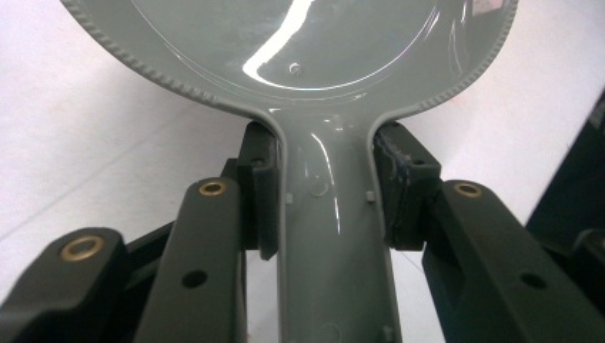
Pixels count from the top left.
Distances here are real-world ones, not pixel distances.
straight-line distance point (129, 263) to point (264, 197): 1.3 in.
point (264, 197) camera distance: 3.1 in.
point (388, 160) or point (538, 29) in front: Point (388, 160).
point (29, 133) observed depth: 6.5 in.
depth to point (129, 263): 2.5 in.
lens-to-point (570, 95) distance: 9.2 in.
